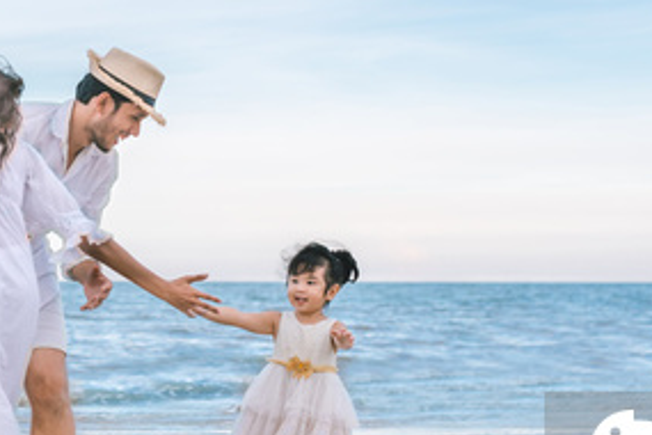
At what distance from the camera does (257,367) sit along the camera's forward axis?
20.2 m

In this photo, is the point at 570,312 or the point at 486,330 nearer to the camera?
the point at 486,330

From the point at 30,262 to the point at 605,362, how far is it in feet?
66.9

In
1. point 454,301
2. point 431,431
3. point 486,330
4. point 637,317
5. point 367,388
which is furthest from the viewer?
point 454,301

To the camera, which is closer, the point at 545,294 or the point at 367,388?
the point at 367,388

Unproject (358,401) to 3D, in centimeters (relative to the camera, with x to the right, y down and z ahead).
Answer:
(34, 206, 1603)

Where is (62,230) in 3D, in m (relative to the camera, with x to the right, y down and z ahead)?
(-0.90, 0.05, 4.76)

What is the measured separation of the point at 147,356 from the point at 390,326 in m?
13.3

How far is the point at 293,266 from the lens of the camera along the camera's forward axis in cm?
577

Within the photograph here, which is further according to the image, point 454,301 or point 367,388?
point 454,301

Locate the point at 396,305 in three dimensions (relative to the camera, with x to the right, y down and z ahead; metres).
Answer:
(2.53, 3.17, 51.80)

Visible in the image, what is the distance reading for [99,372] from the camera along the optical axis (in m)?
19.3

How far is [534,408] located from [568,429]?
273cm

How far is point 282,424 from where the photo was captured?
5726 millimetres

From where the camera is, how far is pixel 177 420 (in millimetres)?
13927

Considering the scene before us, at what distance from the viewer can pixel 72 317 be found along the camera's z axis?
34.4m

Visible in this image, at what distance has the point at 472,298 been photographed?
205ft

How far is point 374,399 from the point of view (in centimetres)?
1641

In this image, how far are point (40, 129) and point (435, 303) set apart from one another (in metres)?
51.0

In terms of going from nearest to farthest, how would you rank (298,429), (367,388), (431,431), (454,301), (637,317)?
(298,429) → (431,431) → (367,388) → (637,317) → (454,301)

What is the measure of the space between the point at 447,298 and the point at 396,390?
44261 millimetres

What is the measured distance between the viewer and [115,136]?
210 inches

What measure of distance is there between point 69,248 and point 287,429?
1.18m
